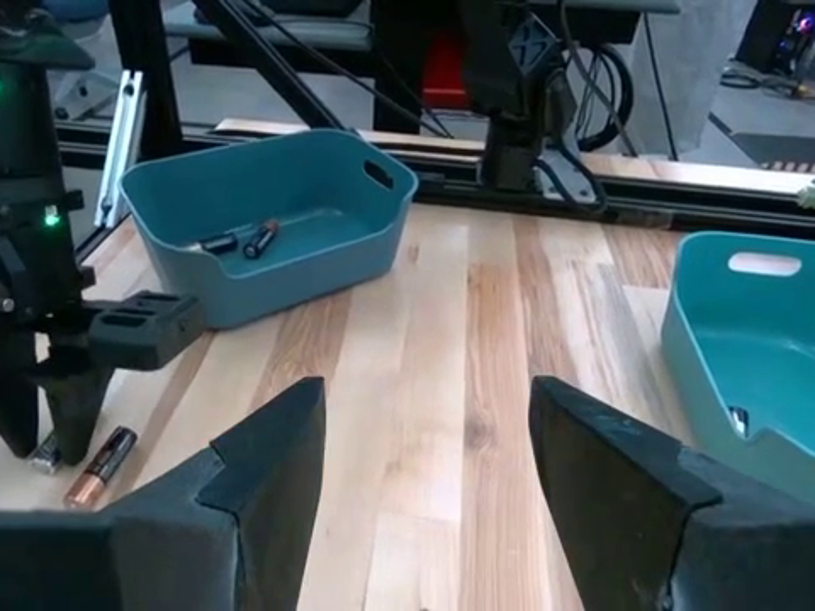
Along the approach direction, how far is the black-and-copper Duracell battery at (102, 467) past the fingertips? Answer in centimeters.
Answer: 15.2 centimeters.
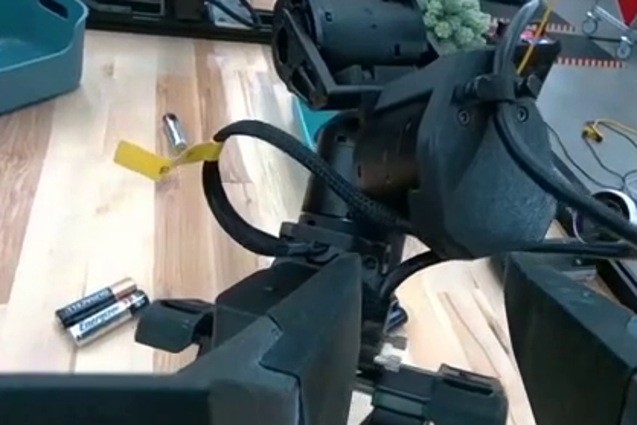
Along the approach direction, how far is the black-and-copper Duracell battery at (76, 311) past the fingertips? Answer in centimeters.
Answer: 17.4 centimeters.
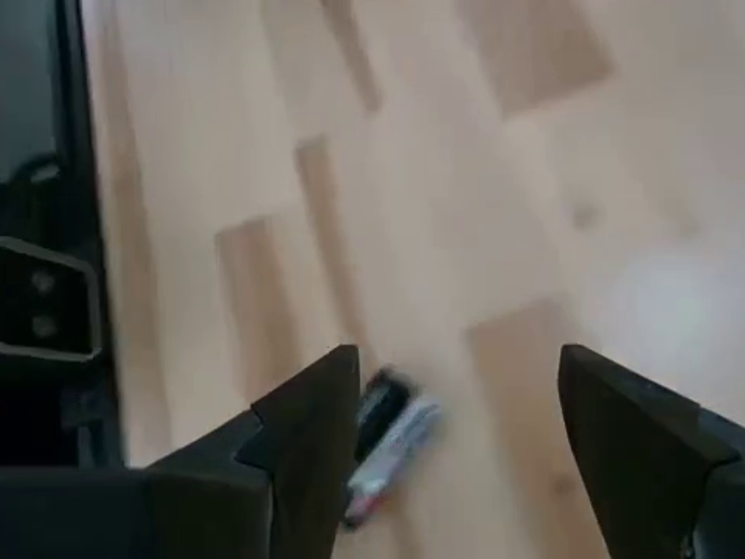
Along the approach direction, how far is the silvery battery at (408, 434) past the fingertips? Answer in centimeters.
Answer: 4.9 centimeters.
